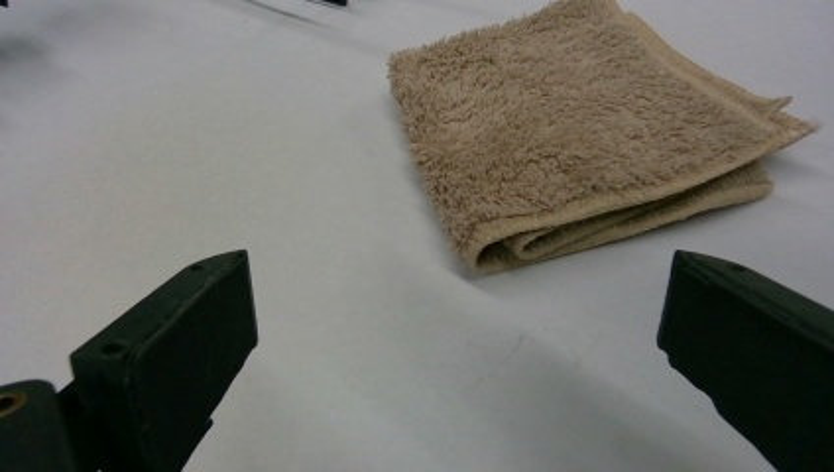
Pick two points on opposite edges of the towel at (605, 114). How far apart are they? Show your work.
Real size: about 13.5 cm
Endpoints: (418, 169), (726, 80)
Size in the image = sqrt((726 - 418)^2 + (169 - 80)^2) = 321 px
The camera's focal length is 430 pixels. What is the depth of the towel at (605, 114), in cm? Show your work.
Depth = focal length * real size / size in the image = 430 * 13.5 / 321 = 18.1 cm
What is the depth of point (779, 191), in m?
0.161
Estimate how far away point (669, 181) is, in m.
0.151
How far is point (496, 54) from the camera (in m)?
0.209
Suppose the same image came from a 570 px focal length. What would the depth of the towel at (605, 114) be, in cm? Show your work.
Depth = focal length * real size / size in the image = 570 * 13.5 / 321 = 24.0 cm
